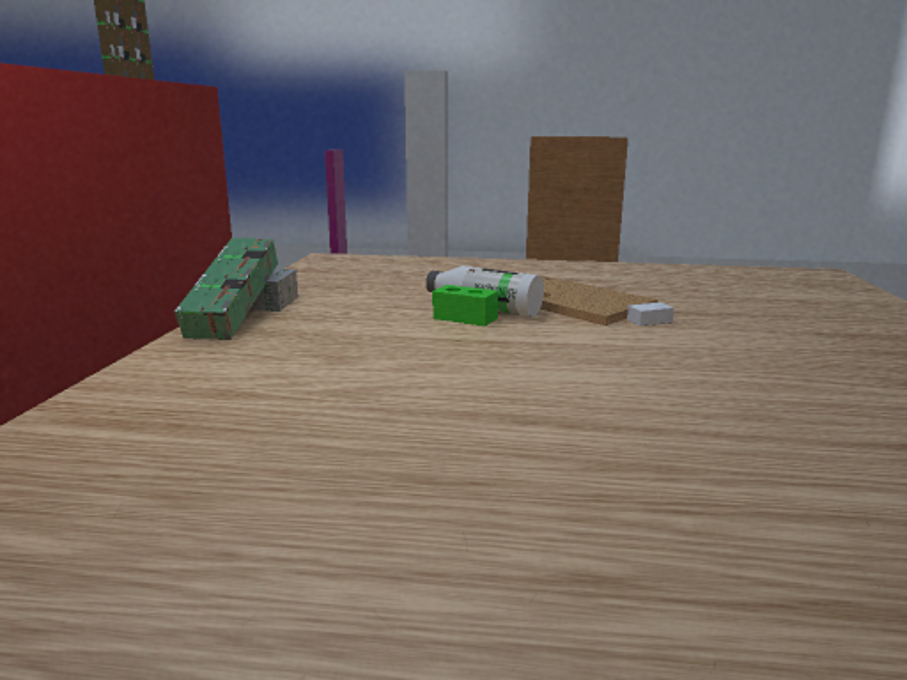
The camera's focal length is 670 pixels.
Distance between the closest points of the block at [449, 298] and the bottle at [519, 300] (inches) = 0.3
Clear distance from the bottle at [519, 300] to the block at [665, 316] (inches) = 4.2
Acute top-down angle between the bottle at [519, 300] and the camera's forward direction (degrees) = 59
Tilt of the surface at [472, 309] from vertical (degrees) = 0
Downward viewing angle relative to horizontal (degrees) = 18
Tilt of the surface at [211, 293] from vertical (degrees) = 72
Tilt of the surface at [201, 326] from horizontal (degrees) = 72
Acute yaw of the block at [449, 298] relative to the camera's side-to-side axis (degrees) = 27
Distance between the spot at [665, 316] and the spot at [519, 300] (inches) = 7.0
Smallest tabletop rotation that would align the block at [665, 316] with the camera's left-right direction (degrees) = 20
